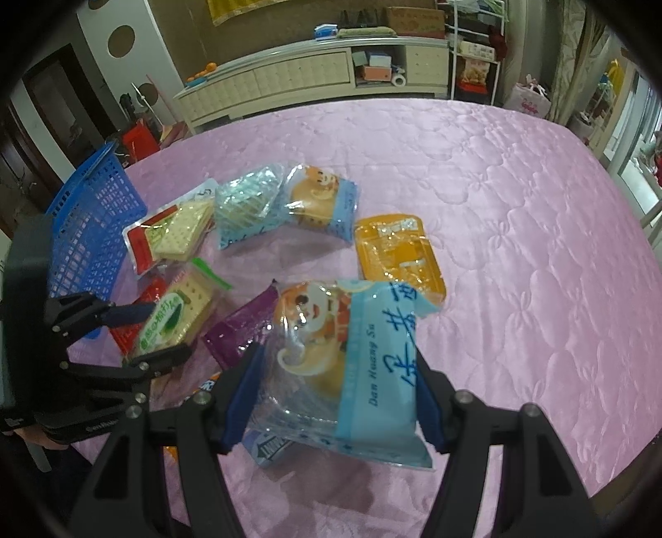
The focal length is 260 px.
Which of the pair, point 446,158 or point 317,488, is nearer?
point 317,488

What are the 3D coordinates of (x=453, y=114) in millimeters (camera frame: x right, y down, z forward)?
(172, -238, 277)

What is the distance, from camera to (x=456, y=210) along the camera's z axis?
19.4 cm

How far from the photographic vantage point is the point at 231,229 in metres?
0.20

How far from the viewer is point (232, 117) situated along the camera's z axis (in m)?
1.18

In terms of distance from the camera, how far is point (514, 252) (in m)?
0.17

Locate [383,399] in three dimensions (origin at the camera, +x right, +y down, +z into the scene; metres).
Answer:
(0.016, 0.038, 0.075)

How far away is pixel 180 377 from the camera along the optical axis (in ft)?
0.51

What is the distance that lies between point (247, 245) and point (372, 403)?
0.17m

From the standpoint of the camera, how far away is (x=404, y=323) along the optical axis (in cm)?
8.8

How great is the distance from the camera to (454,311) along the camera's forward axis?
15.4 cm

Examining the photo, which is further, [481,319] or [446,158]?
[446,158]

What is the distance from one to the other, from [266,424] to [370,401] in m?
0.04

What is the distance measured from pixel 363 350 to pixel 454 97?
5.102 ft

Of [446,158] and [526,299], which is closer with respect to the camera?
[526,299]

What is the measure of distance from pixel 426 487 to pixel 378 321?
11.3 centimetres

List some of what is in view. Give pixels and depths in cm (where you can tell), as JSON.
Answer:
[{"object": "quilted pink worktop", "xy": [516, 206], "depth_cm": 18.8}, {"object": "crinkly clear-and-blue pastry bag", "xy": [352, 364]}]

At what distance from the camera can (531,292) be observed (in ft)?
0.49
